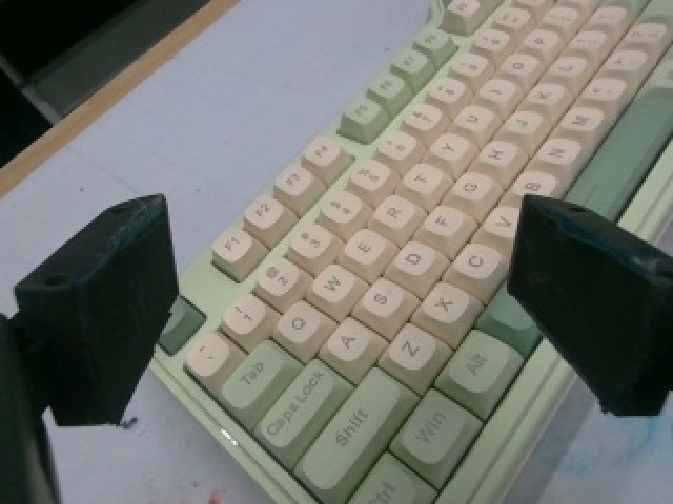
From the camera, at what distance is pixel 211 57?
37.6 cm

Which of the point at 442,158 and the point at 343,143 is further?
the point at 343,143

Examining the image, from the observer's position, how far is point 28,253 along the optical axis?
28.9cm

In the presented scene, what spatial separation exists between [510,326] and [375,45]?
0.782 feet

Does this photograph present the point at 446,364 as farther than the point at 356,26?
No

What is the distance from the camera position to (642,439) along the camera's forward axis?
138 mm

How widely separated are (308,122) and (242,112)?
2.29 inches

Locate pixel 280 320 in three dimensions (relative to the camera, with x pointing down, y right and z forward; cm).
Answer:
(2.4, -2.0, 16.2)

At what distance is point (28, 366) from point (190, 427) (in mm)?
131

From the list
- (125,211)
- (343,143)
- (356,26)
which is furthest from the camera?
(356,26)

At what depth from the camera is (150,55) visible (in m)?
0.46

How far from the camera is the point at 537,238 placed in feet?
0.31

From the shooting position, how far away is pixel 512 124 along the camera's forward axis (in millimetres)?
187

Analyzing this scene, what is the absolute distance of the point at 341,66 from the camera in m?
0.31

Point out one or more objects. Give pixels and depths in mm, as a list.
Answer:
- keyboard (421, 211): 178 mm

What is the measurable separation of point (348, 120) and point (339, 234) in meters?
0.06

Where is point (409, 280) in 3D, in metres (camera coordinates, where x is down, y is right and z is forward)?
(0.010, 0.025, 0.159)

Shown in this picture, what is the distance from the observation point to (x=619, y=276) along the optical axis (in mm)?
75
